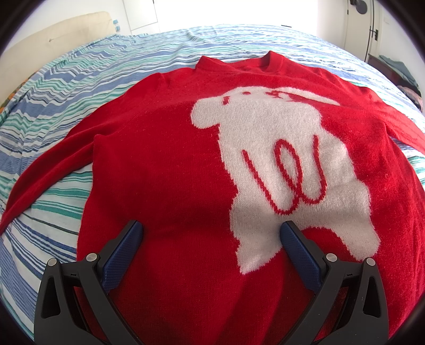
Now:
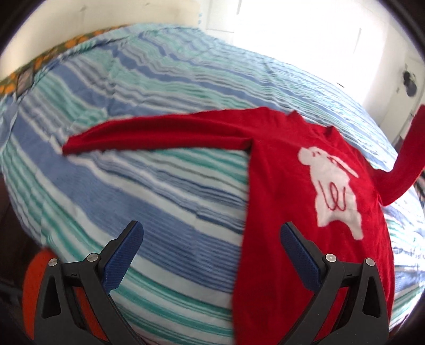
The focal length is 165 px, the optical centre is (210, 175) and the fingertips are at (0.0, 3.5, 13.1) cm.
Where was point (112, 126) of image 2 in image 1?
[15, 190]
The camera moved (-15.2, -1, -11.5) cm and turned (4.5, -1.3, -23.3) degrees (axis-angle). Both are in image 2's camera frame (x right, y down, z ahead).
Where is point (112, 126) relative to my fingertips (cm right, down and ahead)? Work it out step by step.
Same point in image 1: (15, 190)
Lens distortion: too large to triangulate
Estimated depth: about 22.9 cm
Right of the camera: about -16.1 cm
Down from the camera: about -8.2 cm
Offset = (right, down, depth) - fingertips = (-16.1, -8.2, 22.9) - (0.0, 3.5, 13.1) = (-16.1, -11.7, 9.8) cm
Would closing now pinch that exact spot? no
